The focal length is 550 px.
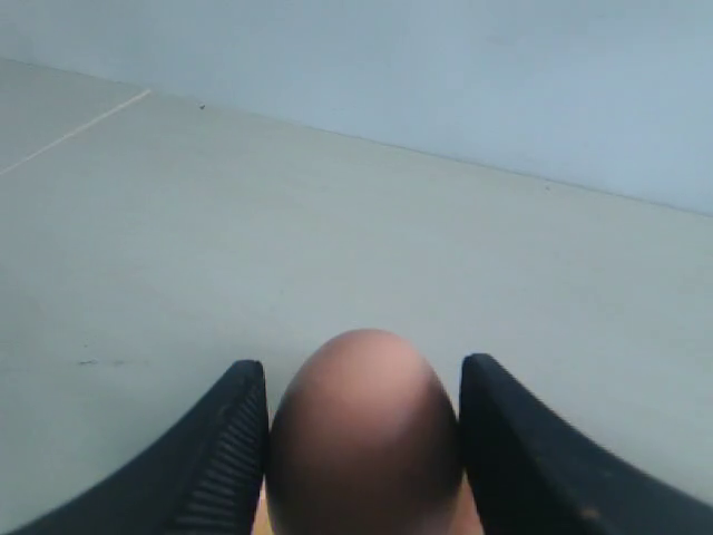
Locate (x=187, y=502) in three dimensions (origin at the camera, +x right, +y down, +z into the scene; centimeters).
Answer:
(-2.1, 3.2, 6.9)

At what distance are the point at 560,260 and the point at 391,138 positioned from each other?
0.773ft

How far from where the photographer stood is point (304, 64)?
1.936 feet

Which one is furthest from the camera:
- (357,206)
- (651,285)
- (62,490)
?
(357,206)

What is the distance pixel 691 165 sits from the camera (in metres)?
0.426

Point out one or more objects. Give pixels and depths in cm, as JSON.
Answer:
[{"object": "brown egg", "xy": [364, 445], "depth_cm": 9.8}]

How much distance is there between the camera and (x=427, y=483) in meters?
0.099

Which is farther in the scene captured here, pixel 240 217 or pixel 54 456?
pixel 240 217

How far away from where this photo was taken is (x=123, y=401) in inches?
14.99

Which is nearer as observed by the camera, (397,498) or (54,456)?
(397,498)

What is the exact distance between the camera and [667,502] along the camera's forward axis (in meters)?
0.066

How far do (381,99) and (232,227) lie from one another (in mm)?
199

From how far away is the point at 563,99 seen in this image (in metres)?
0.451

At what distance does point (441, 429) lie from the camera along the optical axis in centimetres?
10.7

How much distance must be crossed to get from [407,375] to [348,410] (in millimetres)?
15

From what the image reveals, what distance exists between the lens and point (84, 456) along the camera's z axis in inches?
13.91

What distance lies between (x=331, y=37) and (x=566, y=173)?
26.1 centimetres

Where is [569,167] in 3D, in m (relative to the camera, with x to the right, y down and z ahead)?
(0.190, -0.069, 0.487)
